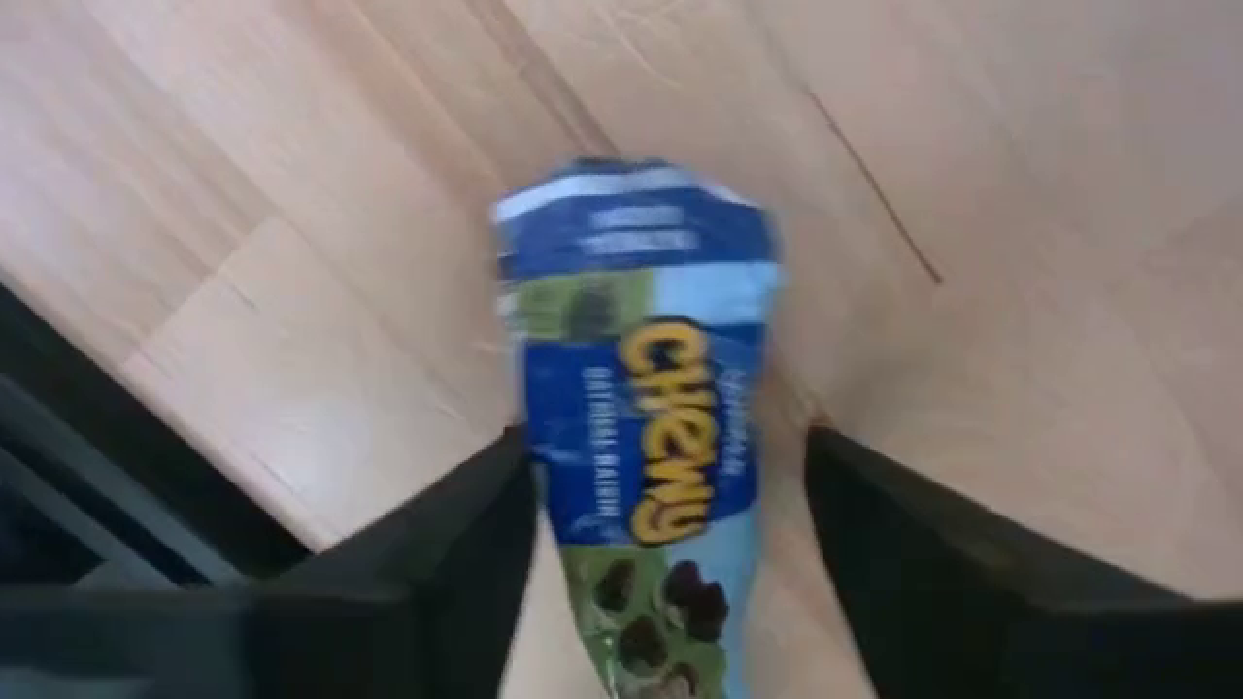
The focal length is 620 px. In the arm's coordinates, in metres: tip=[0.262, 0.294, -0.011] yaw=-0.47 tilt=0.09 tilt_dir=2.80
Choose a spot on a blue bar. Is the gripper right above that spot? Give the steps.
Blue bar: at (641, 389)
Spot straight below the gripper: (673, 455)
Offset right in the picture ≈ -0.005 m
Offset up in the picture ≈ 0.023 m
Picture right, in the arm's axes = (cos(yaw), sin(yaw)) = (cos(-0.47), sin(-0.47)) = (0.892, -0.453)
Picture up, in the arm's axes = (-sin(yaw), cos(yaw)) = (0.453, 0.892)
Move = offset right × picture right + offset up × picture up = -0.005 × (0.892, -0.453) + 0.023 × (0.453, 0.892) = (0.006, 0.023) m
Goal = tip + move = (0.262, 0.294) + (0.006, 0.023) = (0.268, 0.317) m
Length of the move = √(0.006² + 0.023²) = 0.024 m
Lined up (within 0.02 m)? 0.024 ≥ 0.02, so no
